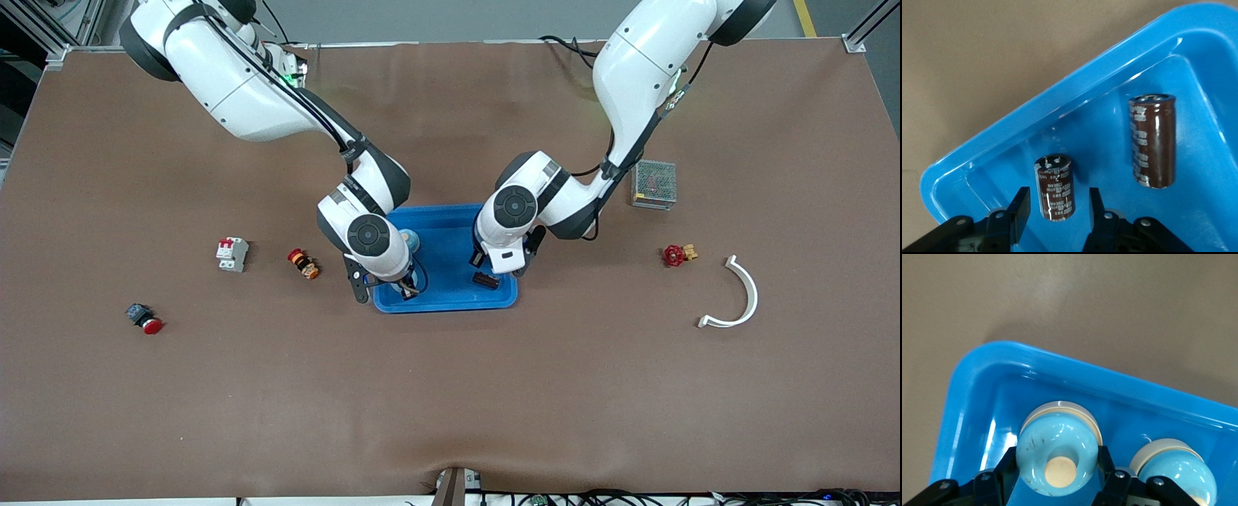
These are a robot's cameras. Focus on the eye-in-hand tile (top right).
(1) Does the dark cylindrical capacitor at (1054, 185) stretch wider than 40 mm? Answer yes or no.
Solution: No.
(2) How long is the dark cylindrical capacitor at (1054, 185) in actual size?
Solution: 51 mm.
(3) What's the depth to the dark cylindrical capacitor at (1054, 185)?
Solution: 148 mm.
